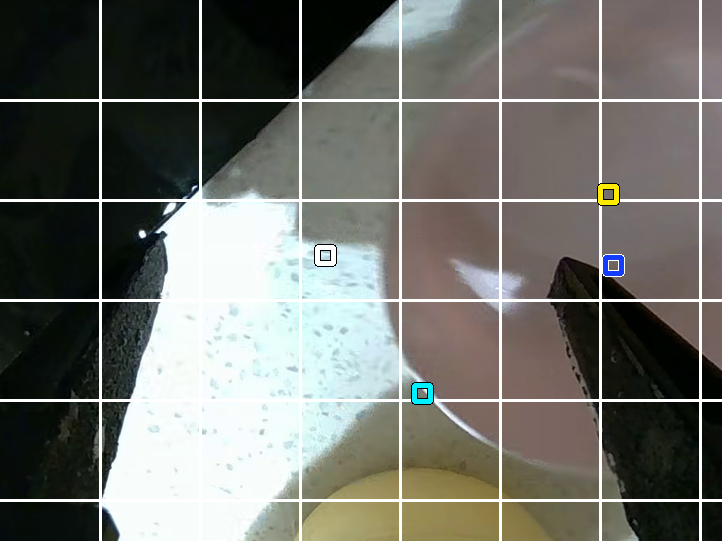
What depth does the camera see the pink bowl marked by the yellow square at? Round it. From where the picture was taken, the pink bowl marked by the yellow square is about 0.16 m away.
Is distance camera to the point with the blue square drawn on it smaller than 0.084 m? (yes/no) no
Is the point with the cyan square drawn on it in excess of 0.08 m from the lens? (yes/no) yes
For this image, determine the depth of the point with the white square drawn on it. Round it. From where the picture was taken, the point with the white square drawn on it is about 0.17 m away.
